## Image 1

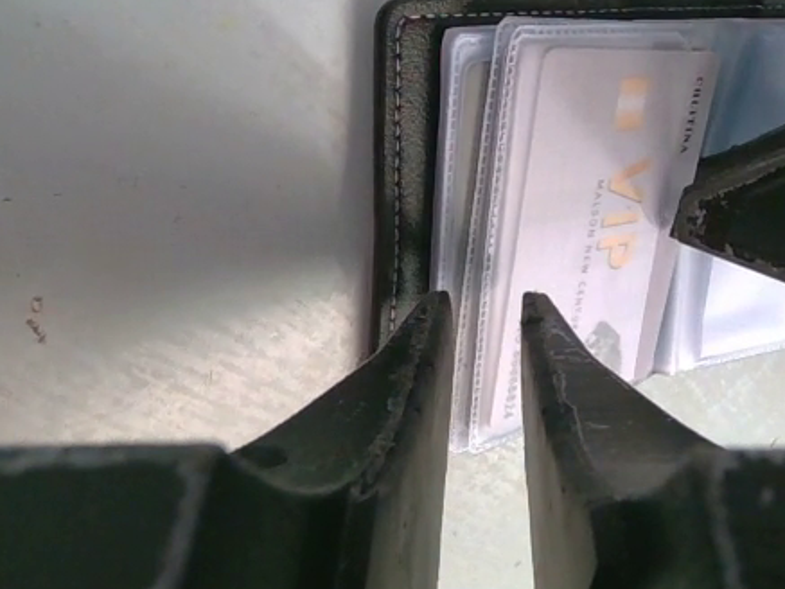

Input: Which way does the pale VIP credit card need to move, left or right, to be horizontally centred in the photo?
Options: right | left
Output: left
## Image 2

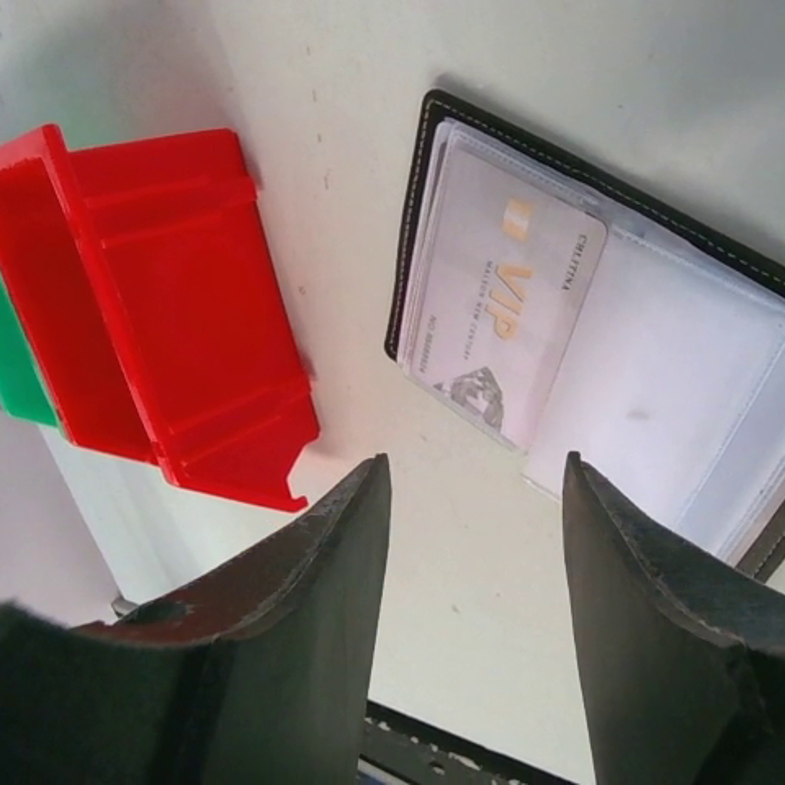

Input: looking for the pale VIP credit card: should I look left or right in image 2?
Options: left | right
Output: right
